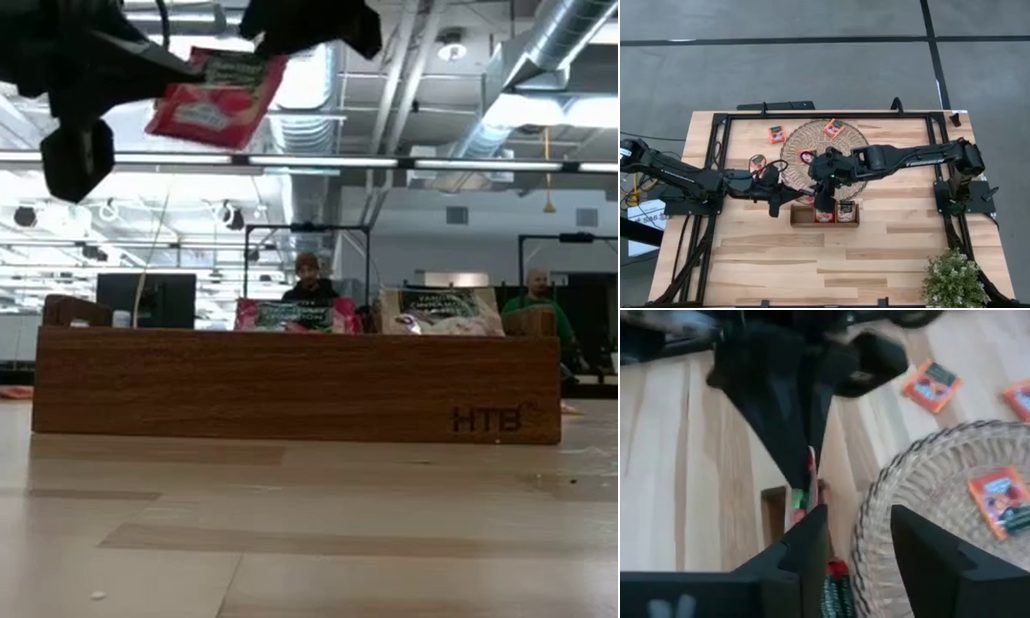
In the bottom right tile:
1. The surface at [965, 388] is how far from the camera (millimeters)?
Roughly 401 mm.
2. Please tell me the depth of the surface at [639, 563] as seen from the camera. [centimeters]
The depth is 33.8 cm.
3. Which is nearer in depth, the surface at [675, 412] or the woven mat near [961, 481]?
The woven mat near [961, 481], by the look of it.
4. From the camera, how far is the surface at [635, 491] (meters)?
Roughly 0.375 m from the viewpoint.
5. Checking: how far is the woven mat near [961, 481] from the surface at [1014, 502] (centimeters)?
About 6.3 cm apart.
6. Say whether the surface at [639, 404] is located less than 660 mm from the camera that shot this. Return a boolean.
true
